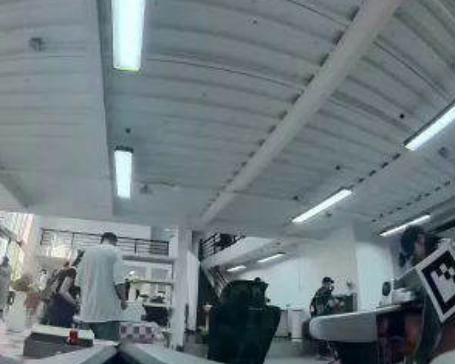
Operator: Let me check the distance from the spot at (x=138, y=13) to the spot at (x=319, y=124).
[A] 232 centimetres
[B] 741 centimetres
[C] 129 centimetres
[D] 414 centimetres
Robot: [A] 232 centimetres
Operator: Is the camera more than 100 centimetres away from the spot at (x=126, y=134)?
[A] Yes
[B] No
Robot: [A] Yes
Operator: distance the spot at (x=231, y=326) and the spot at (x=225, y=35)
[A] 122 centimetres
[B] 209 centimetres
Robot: [B] 209 centimetres
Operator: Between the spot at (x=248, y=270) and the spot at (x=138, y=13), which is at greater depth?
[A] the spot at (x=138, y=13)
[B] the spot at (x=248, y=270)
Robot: [B] the spot at (x=248, y=270)
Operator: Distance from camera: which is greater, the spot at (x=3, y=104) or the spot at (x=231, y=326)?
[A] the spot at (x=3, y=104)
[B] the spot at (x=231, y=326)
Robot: [A] the spot at (x=3, y=104)
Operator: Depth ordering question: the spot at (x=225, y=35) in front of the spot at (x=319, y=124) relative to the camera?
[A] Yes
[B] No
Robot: [A] Yes
